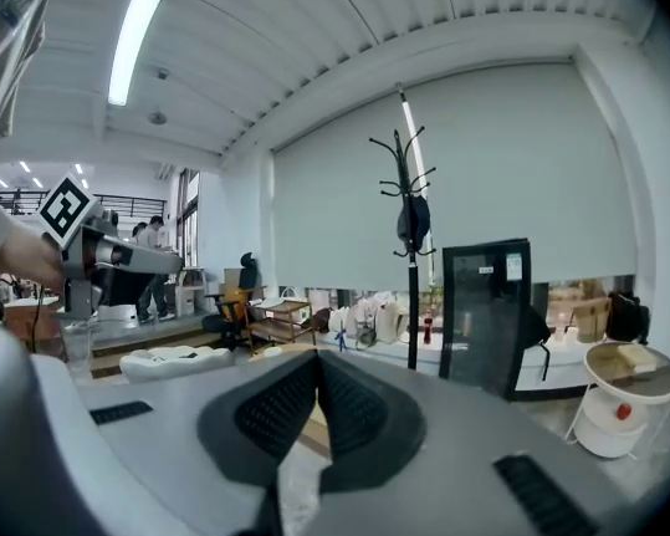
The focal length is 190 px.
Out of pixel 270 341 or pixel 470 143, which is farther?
pixel 270 341

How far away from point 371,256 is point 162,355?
6.821 ft

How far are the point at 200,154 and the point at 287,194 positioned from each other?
1.821 m

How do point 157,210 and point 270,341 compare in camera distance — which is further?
point 157,210

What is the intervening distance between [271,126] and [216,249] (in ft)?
6.921

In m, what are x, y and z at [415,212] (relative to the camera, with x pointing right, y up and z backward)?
(0.408, 0.276, -0.888)

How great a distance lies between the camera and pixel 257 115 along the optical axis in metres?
1.849

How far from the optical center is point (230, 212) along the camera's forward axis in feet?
8.242

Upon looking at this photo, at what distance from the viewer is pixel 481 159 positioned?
41.94 inches

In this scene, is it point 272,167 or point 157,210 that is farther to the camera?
point 157,210

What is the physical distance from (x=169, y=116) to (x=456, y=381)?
3.584 m

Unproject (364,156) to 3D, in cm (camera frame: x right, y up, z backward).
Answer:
(28.7, 102.6, -156.5)

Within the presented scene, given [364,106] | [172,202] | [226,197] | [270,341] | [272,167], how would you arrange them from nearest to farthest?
[364,106]
[270,341]
[272,167]
[226,197]
[172,202]

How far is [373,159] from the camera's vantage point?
1.529 meters

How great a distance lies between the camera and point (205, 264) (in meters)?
3.128

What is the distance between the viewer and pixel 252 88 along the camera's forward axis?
142.7 centimetres

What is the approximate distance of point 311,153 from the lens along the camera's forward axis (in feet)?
6.198

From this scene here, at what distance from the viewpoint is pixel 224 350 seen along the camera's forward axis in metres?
1.373

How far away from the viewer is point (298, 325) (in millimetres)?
1742

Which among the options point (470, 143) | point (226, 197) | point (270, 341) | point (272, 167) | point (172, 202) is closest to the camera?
point (470, 143)

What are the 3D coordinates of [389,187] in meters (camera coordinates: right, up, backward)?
(0.466, 0.673, -1.478)

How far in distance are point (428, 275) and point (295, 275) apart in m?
1.377

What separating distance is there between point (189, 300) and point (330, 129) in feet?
10.472
